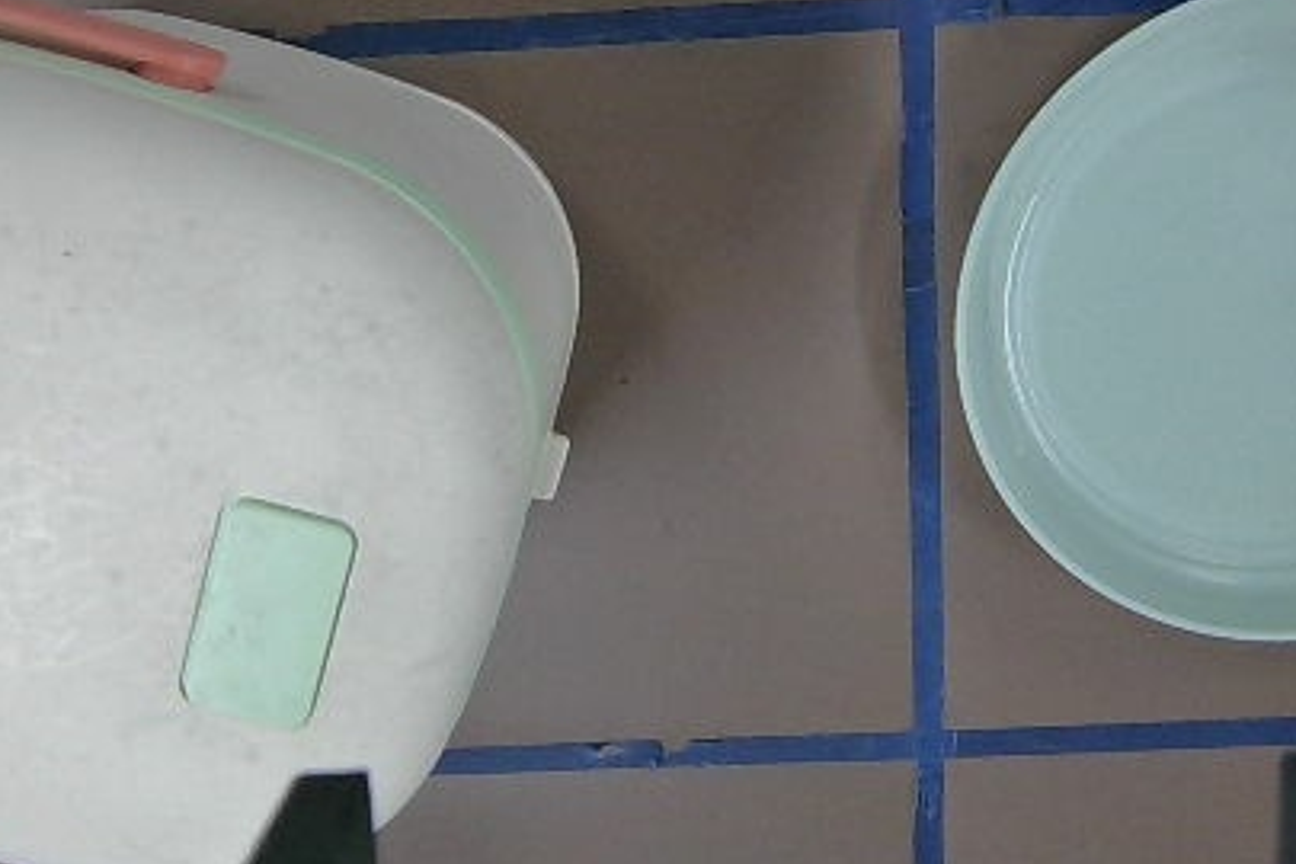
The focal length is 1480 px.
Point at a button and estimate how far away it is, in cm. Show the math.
Location: (276, 574)
Opposite edges: (202, 597), (335, 632)
Size in pixels = √((335 − 202)² + (632 − 597)²) = 138 px
Real size ≈ 2.6 cm
Depth = focal length × real size ÷ size in pixels = 1480 × 2.6 ÷ 138 = 27.9 cm
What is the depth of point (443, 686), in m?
0.296
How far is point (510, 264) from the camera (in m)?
0.323
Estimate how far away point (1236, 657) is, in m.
0.477
